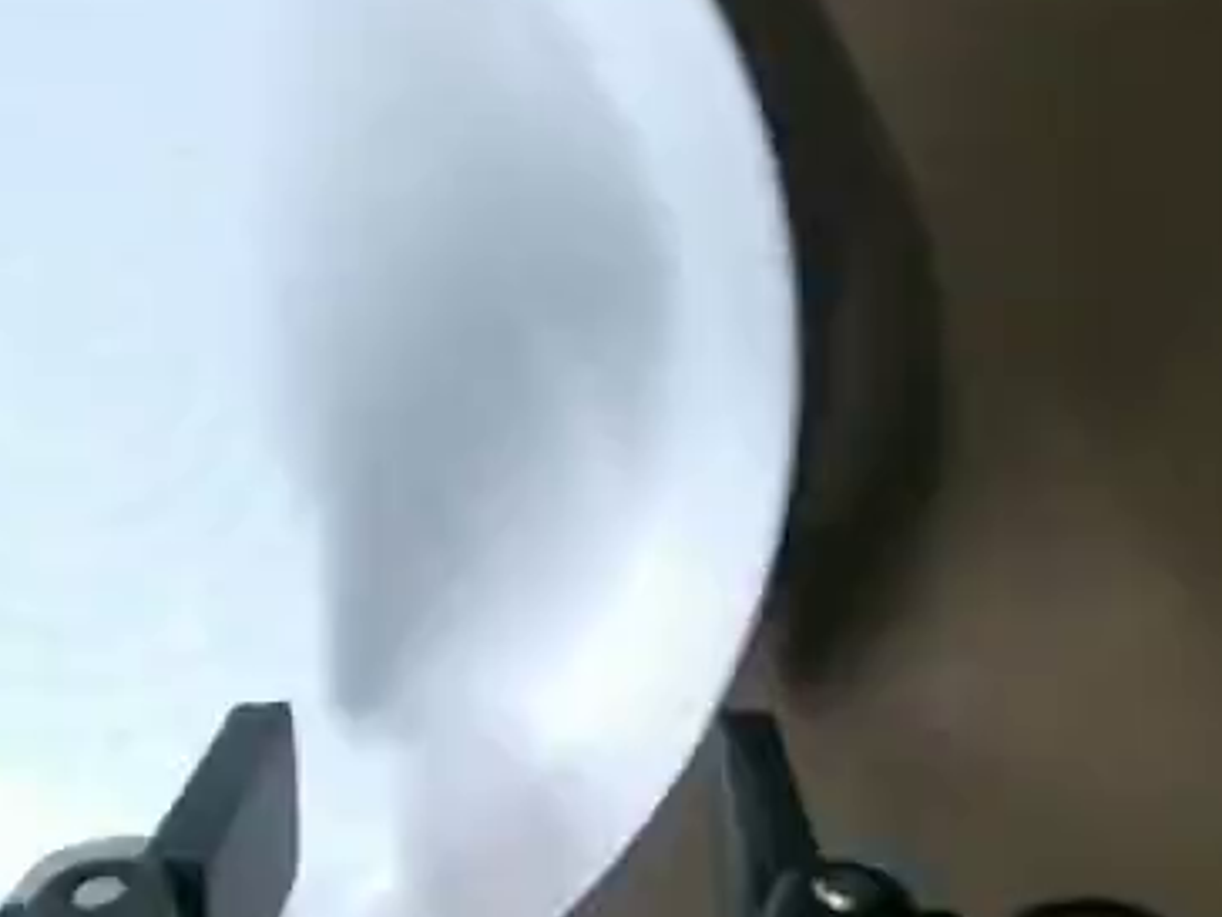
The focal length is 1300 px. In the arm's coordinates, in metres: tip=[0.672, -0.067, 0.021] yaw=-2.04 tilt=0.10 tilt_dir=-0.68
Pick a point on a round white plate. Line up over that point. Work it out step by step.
Round white plate: at (75, 263)
Going straight down, the gripper lands at: (508, 745)
Error right in the image ≈ -0.054 m
Error up in the image ≈ 0.060 m
Image right, in the arm's axes = (cos(yaw), sin(yaw)) = (cos(-2.04), sin(-2.04)) = (-0.452, -0.892)
Image up, in the arm's axes = (-sin(yaw), cos(yaw)) = (0.892, -0.452)
Move = error right * image right + error up * image up = -0.054 * (-0.452, -0.892) + 0.060 * (0.892, -0.452) = (0.078, 0.021) m
Target = tip + move = (0.672, -0.067) + (0.078, 0.021) = (0.750, -0.046) m
Length of the move = sqrt(0.078^2 + 0.021^2) = 0.081 m
Lined up to begin with (within 0.02 m)? 0.081 >= 0.02, so no
